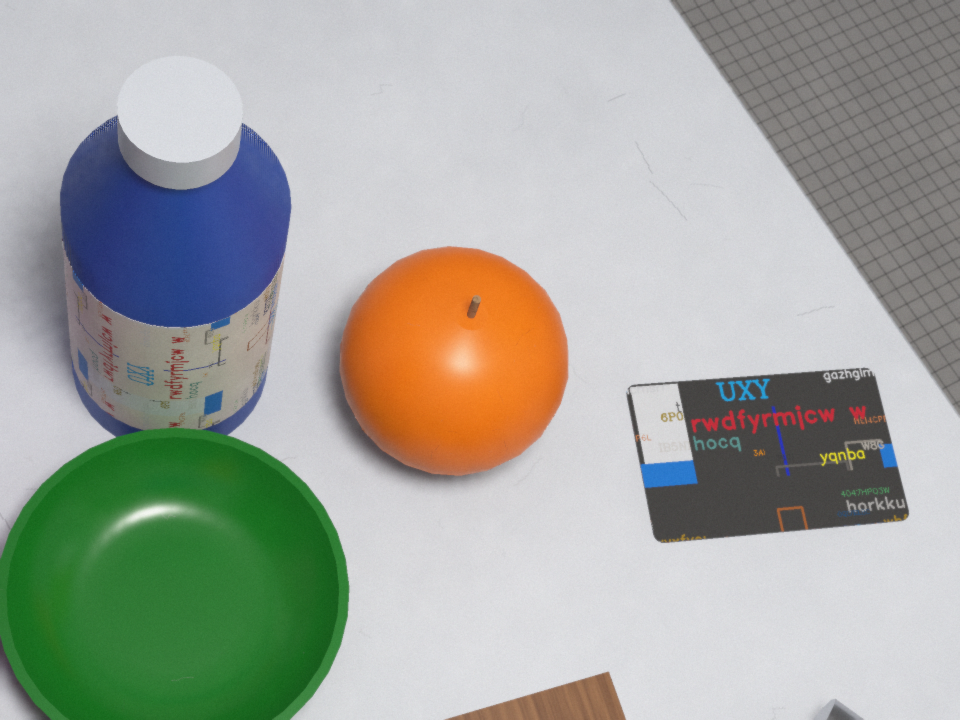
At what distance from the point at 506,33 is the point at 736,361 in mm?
143

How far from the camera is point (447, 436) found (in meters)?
0.544

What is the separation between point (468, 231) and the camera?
24.68 inches

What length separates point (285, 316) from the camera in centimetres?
60.3

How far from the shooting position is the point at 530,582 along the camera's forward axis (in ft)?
1.901

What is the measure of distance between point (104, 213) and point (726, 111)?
0.870 feet

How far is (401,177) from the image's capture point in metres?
0.631

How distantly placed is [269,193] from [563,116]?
0.186 meters

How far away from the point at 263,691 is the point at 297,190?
6.72 inches

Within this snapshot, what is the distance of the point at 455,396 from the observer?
0.538m

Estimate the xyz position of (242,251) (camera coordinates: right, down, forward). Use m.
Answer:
(-0.061, -0.028, 0.485)

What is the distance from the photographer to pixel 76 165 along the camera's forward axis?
0.490 metres

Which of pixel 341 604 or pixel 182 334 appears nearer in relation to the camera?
pixel 182 334

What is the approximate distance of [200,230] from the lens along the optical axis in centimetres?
47.4

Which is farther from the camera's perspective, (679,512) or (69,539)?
(679,512)

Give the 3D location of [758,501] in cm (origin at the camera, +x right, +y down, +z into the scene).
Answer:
(8.9, 4.5, 60.2)
